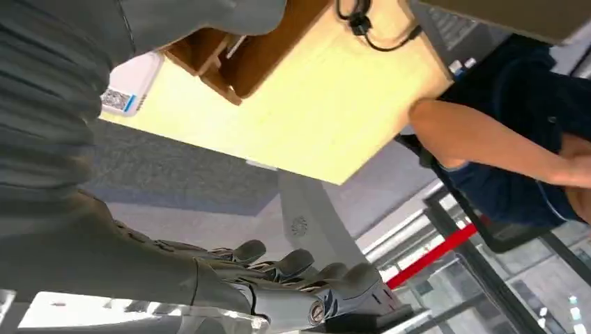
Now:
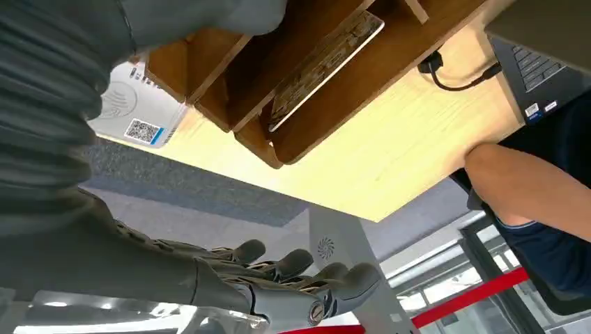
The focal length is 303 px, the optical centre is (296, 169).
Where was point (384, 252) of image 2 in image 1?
[358, 229]
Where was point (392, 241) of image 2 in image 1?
[363, 218]
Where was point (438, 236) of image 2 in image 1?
[404, 208]
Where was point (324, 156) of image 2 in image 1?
[282, 120]
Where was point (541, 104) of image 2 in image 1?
[462, 61]
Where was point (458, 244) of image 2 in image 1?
[423, 214]
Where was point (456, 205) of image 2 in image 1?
[416, 178]
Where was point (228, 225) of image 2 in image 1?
[201, 219]
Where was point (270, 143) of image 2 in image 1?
[230, 87]
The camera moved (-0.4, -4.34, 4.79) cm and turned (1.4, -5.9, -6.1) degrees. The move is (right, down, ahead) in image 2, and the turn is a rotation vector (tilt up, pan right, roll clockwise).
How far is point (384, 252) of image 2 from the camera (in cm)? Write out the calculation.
Same point in image 1: (358, 229)
Lens distortion: small
With the camera's turn undone = (358, 229) rotated by (-1.4, 5.9, 6.1) degrees = (384, 247)
Disparity in y = 247 − 252 = -5 px, too small to triangulate
Depth by eye ≈ 336.8 cm
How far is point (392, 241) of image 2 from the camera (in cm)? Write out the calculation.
Same point in image 1: (363, 218)
Lens distortion: small
With the camera's turn undone = (363, 218) rotated by (-1.4, 5.9, 6.1) degrees = (391, 236)
Disparity in y = 236 − 241 = -5 px, too small to triangulate
Depth by eye ≈ 314.5 cm
